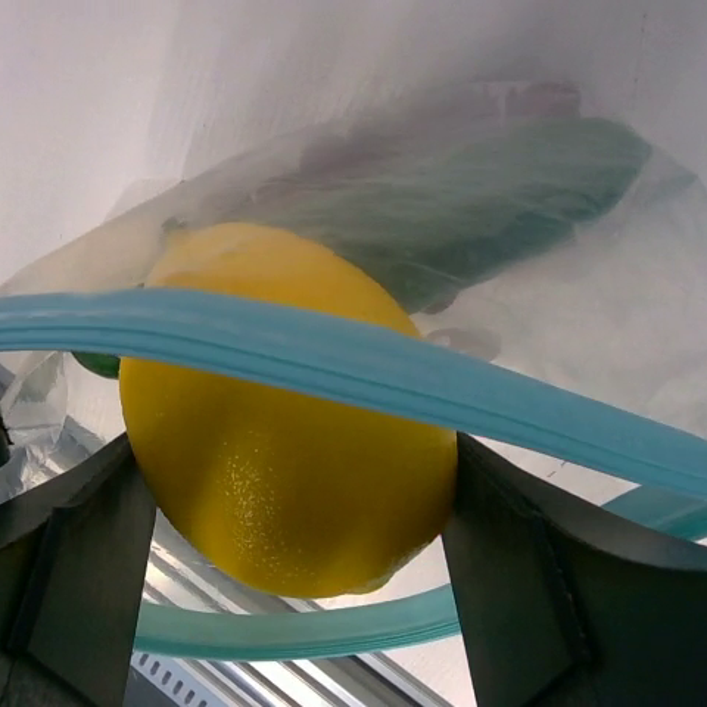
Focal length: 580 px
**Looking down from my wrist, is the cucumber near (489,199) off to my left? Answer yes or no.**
no

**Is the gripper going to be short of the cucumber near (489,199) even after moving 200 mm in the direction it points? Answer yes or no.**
no

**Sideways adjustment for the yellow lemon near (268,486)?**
5 mm left

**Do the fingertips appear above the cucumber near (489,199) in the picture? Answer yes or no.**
no

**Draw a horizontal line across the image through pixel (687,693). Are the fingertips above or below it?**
above

